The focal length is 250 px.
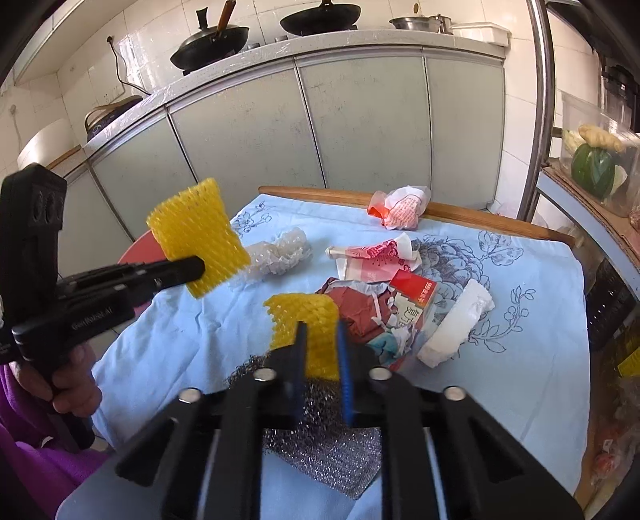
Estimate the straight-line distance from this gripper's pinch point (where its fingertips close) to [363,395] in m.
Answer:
0.058

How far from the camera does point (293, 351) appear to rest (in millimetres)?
99

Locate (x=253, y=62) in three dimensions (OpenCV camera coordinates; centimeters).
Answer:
(-18.0, -54.0, 47.6)

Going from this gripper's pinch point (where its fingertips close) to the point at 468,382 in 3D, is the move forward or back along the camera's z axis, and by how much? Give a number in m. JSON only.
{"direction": "forward", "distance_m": 0.025}

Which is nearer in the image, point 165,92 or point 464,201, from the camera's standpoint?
point 165,92

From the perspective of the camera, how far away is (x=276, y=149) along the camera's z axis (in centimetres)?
68.3

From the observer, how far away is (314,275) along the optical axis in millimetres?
271

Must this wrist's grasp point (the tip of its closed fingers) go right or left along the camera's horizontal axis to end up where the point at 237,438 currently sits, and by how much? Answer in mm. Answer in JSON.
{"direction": "left", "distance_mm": 23}

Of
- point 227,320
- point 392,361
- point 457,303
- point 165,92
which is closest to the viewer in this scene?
point 392,361

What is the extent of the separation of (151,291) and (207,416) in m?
0.103

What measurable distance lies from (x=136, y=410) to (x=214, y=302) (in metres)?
0.167

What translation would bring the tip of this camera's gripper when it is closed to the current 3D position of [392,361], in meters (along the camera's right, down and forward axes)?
(0.045, 0.026, 0.016)

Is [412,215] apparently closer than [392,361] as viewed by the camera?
No

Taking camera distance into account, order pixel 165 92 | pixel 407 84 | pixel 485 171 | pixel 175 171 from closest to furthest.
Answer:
pixel 165 92 < pixel 407 84 < pixel 175 171 < pixel 485 171

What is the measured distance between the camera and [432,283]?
203 millimetres

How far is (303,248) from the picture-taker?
28.5 centimetres

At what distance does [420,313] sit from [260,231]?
25.3 centimetres

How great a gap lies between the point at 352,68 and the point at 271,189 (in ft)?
1.557

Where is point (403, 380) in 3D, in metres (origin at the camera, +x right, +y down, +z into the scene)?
(0.029, 0.040, 0.076)

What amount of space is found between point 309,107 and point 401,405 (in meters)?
0.738

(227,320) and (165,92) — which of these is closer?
(227,320)

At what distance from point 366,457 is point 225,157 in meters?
0.778

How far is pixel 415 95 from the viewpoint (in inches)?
23.62

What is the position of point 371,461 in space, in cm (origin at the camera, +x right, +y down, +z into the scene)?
(3.3, 12.5, 11.7)

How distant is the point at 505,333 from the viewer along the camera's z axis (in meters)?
0.170

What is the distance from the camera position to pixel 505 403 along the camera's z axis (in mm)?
129

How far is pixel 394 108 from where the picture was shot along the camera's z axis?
630mm
